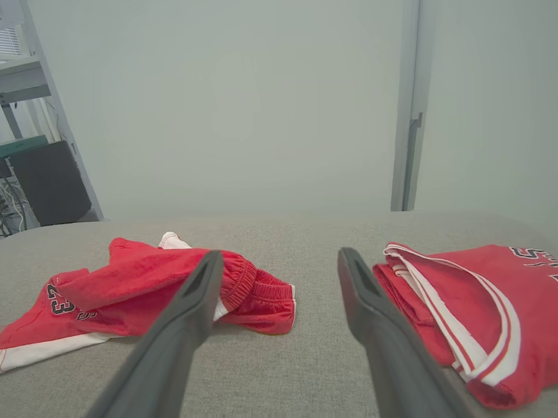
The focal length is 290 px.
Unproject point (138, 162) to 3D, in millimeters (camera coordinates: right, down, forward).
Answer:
(-438, -144, 902)

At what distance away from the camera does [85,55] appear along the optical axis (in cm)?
80.2

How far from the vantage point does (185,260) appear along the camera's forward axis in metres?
0.26

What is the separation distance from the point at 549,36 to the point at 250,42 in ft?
2.20

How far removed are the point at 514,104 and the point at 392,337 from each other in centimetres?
86.3

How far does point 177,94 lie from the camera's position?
0.81 metres

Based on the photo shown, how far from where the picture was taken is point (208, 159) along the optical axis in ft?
2.83

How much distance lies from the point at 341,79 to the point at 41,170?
5.446ft

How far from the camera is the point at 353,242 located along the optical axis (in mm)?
409

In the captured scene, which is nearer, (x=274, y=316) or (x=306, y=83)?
(x=274, y=316)

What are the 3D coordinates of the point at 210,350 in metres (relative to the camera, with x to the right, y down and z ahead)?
(-0.063, 0.130, 0.252)

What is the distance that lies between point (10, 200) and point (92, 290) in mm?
1656

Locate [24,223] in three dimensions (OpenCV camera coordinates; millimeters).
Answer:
(-1317, 75, 1439)

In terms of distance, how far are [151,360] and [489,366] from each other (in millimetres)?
231

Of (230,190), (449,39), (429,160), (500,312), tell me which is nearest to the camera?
(500,312)

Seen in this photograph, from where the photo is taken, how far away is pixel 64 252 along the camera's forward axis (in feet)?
1.52

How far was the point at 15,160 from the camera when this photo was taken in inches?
53.83

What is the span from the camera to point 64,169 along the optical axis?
1.75 metres

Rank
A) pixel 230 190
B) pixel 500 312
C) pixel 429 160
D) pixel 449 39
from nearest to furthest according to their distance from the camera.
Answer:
1. pixel 500 312
2. pixel 449 39
3. pixel 429 160
4. pixel 230 190

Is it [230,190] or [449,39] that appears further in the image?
[230,190]

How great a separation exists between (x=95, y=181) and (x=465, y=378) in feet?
3.58

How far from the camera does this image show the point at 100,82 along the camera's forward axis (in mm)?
825
